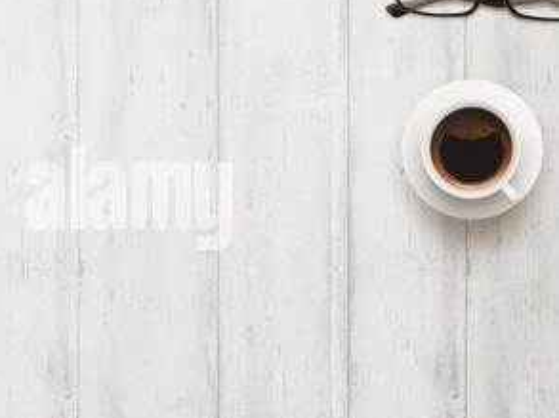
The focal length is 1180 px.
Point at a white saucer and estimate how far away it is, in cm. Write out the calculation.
Location: (460, 102)
Edges: (435, 209), (506, 88)
Apparent size = sqrt((506 - 435)**2 + (209 - 88)**2) = 140 px
Actual size ~ 9.7 cm
Distance from the camera = focal length * actual size / apparent size = 1180 * 9.7 / 140 = 81.8 cm
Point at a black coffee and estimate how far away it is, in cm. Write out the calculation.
Location: (472, 147)
Edges: (441, 174), (502, 123)
Apparent size = sqrt((502 - 441)**2 + (174 - 123)**2) = 80 px
Actual size ~ 5.5 cm
Distance from the camera = focal length * actual size / apparent size = 1180 * 5.5 / 80 = 81.1 cm
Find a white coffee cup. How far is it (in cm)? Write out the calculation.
Location: (500, 172)
Edges: (455, 104), (510, 201)
Apparent size = sqrt((510 - 455)**2 + (201 - 104)**2) = 112 px
Actual size ~ 7.6 cm
Distance from the camera = focal length * actual size / apparent size = 1180 * 7.6 / 112 = 80.1 cm
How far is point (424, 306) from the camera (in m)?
0.851
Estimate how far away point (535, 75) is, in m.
0.845
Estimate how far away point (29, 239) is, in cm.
85.5
